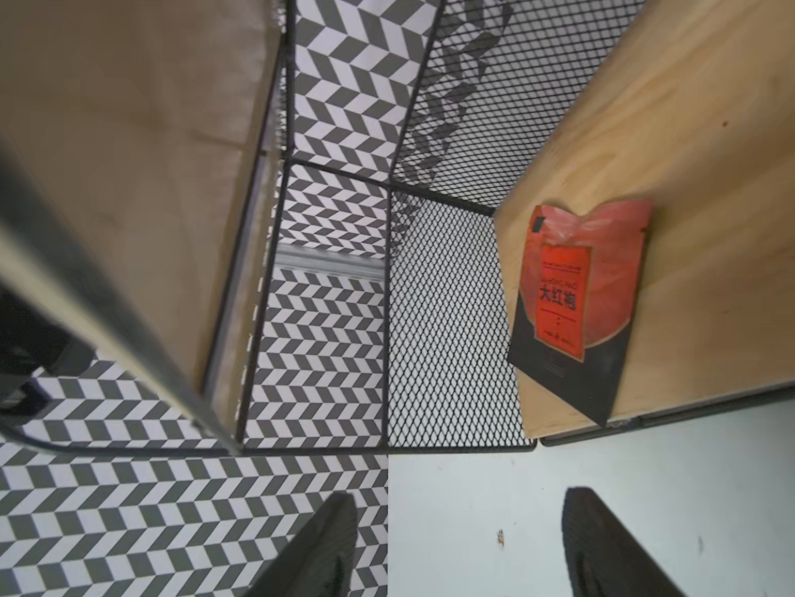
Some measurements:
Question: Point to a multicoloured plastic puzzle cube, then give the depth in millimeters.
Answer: multicoloured plastic puzzle cube not found

Question: Determine whether the tea bag located at (581,301) is within 54 millimetres of the end-effector fingertips. Write 1 for yes and 0 for no.
Answer: 0

